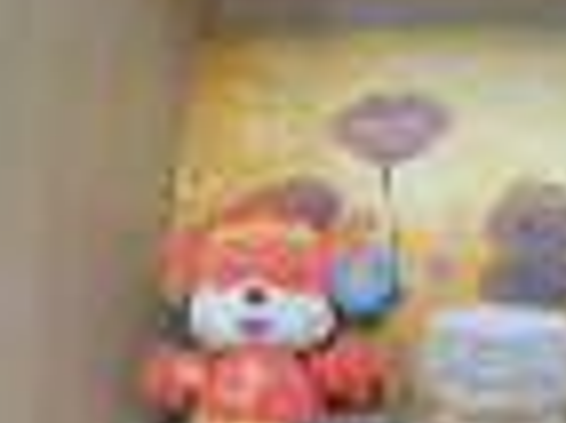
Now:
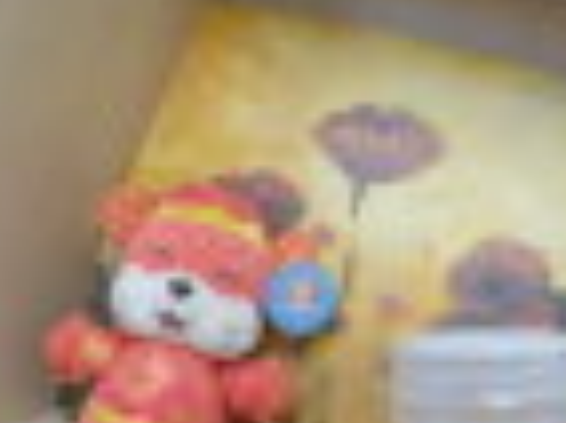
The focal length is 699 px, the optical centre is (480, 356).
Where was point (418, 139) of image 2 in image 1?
[425, 114]
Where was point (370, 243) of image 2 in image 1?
[408, 215]
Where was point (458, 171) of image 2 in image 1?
[469, 133]
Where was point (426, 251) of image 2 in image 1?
[459, 209]
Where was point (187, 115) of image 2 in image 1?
[210, 148]
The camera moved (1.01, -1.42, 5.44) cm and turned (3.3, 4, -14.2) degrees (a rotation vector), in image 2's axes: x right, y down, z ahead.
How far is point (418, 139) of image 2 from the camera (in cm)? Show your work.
Match in image 1: (425, 114)
Lens distortion: too large to triangulate
Depth by eye ≈ 55.6 cm
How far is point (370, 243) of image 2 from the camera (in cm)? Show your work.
Match in image 1: (408, 215)
Lens distortion: small
With the camera's turn undone = (408, 215) rotated by (-3.3, -4, 14.2) degrees = (392, 236)
Disparity in x = 392 - 370 = 22 px
Pixels from centre = 392 - 480 = -88 px
Depth = (focal length * move right - pixels from centre * move ahead) / disparity = (699 * 1.01 - (-88) * 5.44) / 22 = (705.99 - (-478.72)) / 22 = 1184.71 / 22 = 53.9 cm
